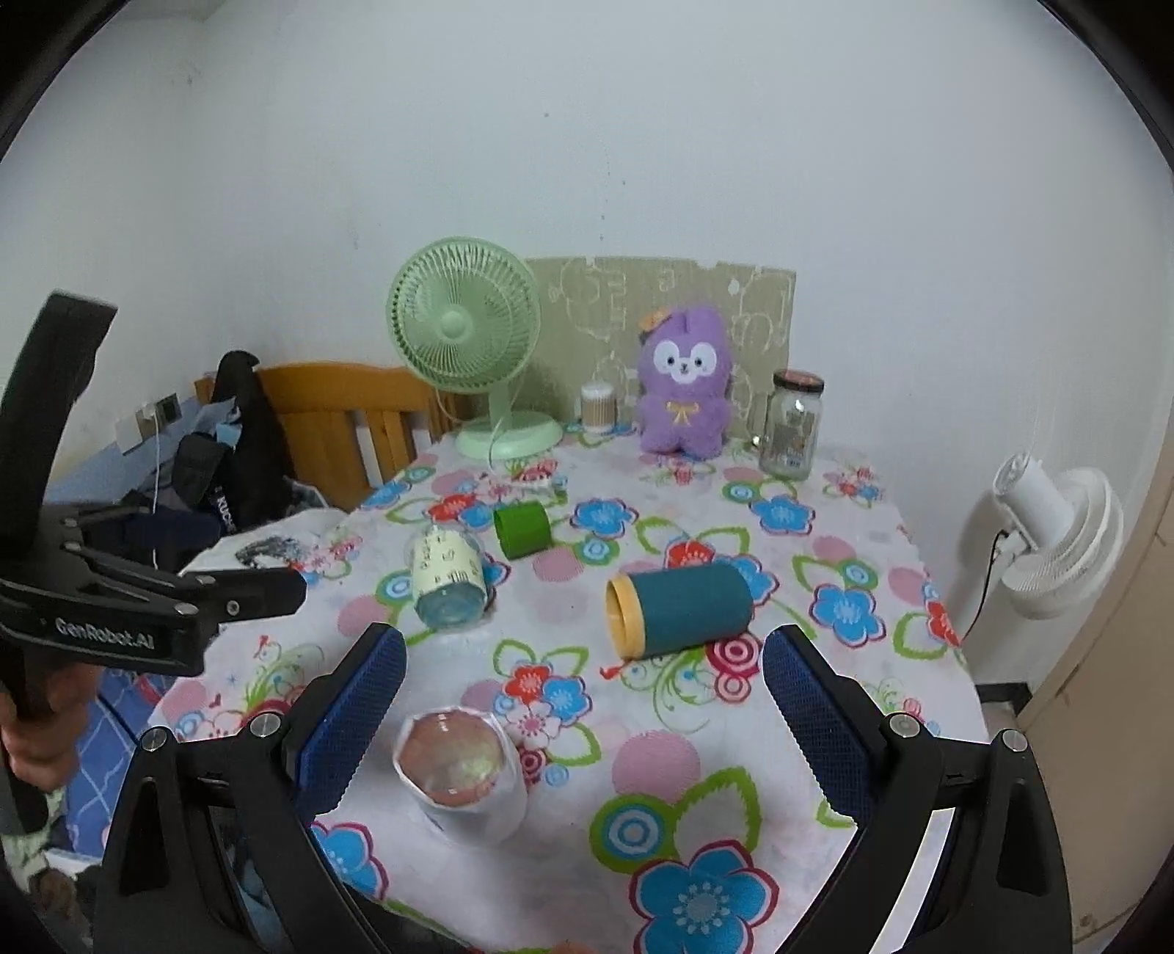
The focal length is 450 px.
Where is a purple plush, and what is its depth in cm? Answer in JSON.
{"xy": [687, 362], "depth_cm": 61.2}
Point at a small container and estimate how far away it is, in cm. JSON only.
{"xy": [797, 405], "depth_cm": 53.4}
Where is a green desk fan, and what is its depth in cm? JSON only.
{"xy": [462, 303], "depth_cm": 51.2}
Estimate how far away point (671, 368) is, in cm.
61.9
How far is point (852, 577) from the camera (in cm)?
40.5
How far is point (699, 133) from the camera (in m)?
0.490
